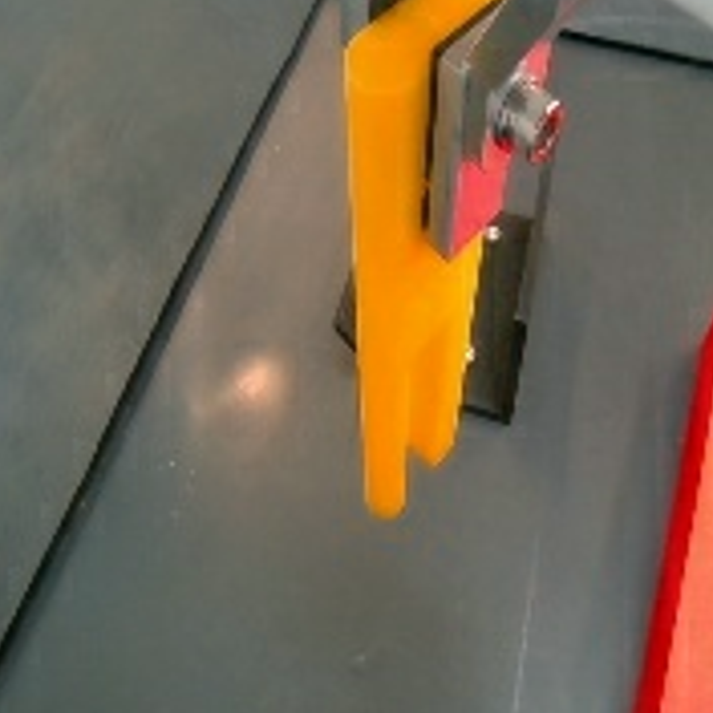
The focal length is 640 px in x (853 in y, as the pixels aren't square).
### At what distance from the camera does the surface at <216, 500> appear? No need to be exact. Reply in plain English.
From the look of it, the surface at <216, 500> is 36 cm from the camera.

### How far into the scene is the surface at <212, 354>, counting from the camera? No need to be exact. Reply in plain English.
Relative to the camera, the surface at <212, 354> sits at a depth of 41 cm.

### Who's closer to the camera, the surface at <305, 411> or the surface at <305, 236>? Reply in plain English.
The nearer to the camera, of the surface at <305, 411> and the surface at <305, 236>, is the surface at <305, 411>.

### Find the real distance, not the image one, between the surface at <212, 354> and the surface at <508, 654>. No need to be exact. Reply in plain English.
From the surface at <212, 354> to the surface at <508, 654> it is 22 cm.

